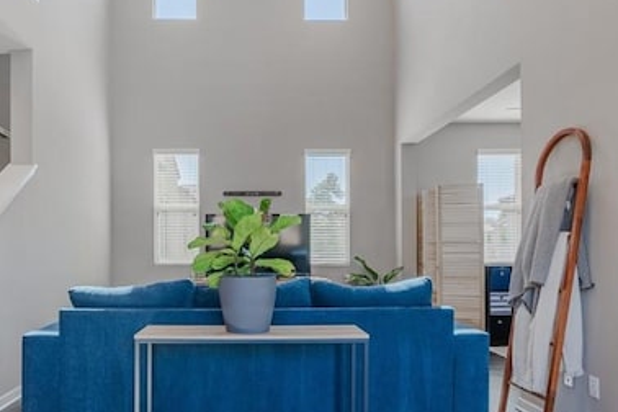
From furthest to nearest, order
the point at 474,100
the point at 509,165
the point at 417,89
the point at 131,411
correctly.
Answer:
the point at 509,165 > the point at 417,89 > the point at 474,100 > the point at 131,411

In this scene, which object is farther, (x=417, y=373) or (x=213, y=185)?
(x=213, y=185)

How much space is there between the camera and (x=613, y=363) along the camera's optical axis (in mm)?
2938

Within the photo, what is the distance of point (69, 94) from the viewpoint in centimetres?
533

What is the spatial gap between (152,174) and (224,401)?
4906mm

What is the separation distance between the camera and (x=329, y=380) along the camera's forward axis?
283 cm

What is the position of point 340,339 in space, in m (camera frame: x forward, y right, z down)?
(2.34, 0.13, 0.57)

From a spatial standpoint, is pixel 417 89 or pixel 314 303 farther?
pixel 417 89

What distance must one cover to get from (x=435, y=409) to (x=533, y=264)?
3.23 ft

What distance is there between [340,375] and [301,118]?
5.05m

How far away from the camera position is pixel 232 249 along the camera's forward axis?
248 cm

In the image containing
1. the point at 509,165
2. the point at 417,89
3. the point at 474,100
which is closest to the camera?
the point at 474,100

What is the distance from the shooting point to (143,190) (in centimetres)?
712

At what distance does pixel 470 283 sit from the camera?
22.2ft

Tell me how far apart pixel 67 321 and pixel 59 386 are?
1.12ft

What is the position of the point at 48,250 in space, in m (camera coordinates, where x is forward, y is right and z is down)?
(4.56, -2.27, 0.39)

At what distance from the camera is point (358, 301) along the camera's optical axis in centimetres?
296

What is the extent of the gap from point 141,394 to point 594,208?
260 centimetres

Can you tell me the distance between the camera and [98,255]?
636 cm

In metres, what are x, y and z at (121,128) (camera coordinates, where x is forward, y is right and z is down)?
(7.10, -2.46, -1.02)

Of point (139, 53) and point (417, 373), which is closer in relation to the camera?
point (417, 373)

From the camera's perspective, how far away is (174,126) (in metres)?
7.20

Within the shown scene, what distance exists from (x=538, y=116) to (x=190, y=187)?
460 cm
